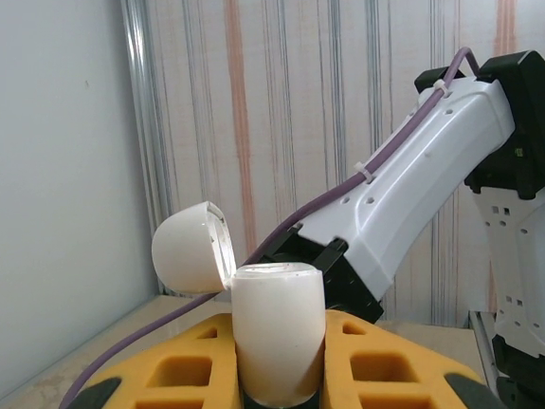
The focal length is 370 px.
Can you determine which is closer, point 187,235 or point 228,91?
point 187,235

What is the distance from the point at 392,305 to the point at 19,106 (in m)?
0.849

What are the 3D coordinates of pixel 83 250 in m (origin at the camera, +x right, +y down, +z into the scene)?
(-0.425, 0.104, 0.835)

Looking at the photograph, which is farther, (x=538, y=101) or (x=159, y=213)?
(x=159, y=213)

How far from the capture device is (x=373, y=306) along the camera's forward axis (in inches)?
9.01

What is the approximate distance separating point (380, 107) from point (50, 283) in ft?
2.501

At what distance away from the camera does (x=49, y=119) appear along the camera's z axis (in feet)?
2.453

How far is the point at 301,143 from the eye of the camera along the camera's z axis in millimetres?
808

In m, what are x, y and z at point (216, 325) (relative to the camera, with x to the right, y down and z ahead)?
(-0.012, 0.027, 0.083)

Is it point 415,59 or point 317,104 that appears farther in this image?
point 317,104

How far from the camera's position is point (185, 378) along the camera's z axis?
0.072m

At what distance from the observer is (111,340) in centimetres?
75.3

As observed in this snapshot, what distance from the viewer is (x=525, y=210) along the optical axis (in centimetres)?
31.9

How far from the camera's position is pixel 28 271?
2.355 feet

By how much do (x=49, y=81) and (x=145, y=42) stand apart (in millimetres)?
252

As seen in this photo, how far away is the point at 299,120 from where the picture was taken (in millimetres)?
799

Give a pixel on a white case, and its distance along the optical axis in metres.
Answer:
[278,331], 0.072 metres

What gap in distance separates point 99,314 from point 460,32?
97.4cm
